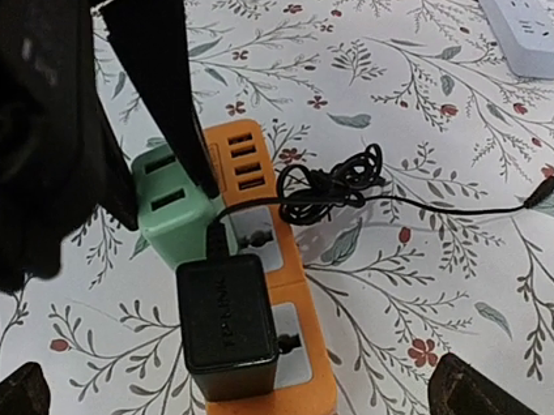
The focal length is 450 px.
If the screen darkens row by row starting at the bottom, which of the white power strip @ (535, 48) or the plug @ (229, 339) goes dark first?
The plug.
Is the white power strip @ (535, 48) less or more of a hazard to an arm working on the left side of the view than to one on the right?
Less.
Suppose the white power strip @ (535, 48) stays put and the orange power strip @ (299, 407) gets nudged toward it. Seen from the camera, does the orange power strip @ (299, 407) slide right or left?
Right.
For a loop over y counting up from 0 in top-left-origin pixel coordinates, which is reached first, the orange power strip @ (299, 407) or the plug?
The plug.
